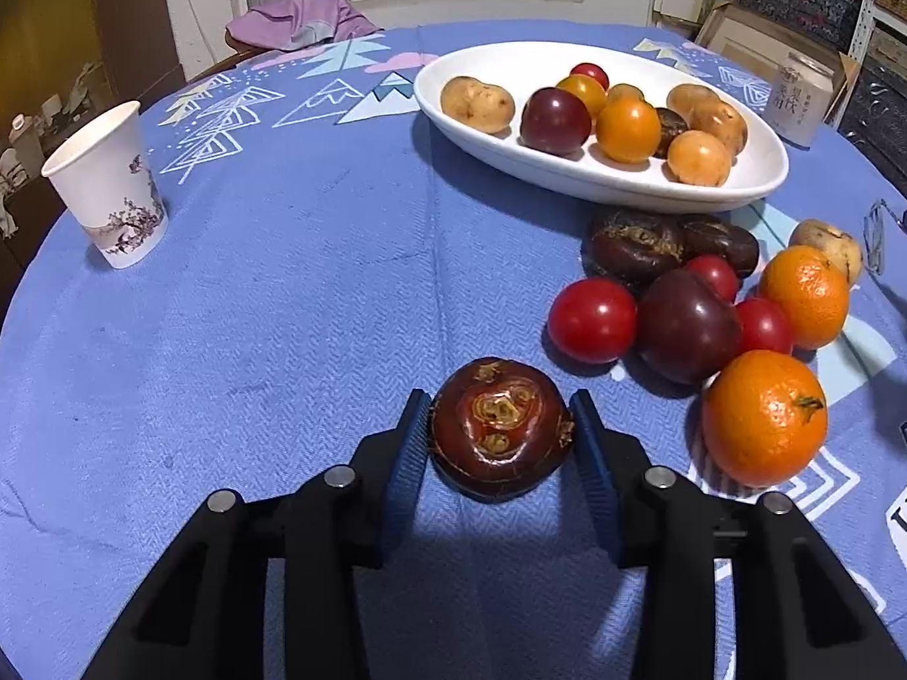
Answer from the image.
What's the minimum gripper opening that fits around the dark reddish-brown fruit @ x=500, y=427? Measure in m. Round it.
Around 0.04 metres

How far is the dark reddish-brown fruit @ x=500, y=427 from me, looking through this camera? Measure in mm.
Around 101 millimetres

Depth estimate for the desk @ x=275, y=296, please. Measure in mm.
Around 156 millimetres

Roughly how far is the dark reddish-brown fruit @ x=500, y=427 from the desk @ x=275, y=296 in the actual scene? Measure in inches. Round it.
Around 5 inches

